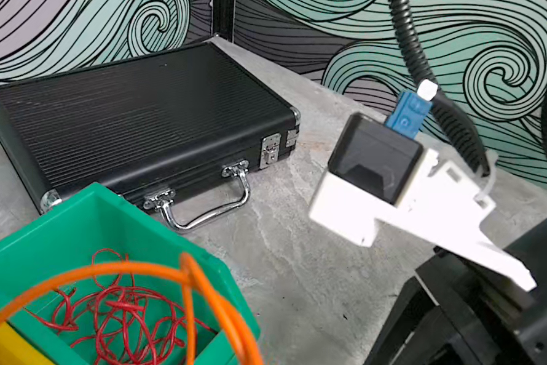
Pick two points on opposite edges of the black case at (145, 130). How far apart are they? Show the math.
Real span ≈ 29.7 cm
Edges: (10, 159), (285, 101)
Apparent span = √((285 - 10)² + (159 - 101)²) = 281 px
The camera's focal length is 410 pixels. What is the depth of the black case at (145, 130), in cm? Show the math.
Distance = focal length · real span / apparent span = 410 · 29.7 / 281 = 43.3 cm
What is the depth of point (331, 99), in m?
0.660
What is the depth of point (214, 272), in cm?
31.3
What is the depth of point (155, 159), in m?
0.408
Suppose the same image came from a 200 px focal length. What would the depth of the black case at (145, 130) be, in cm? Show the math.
Distance = focal length · real span / apparent span = 200 · 29.7 / 281 = 21.1 cm
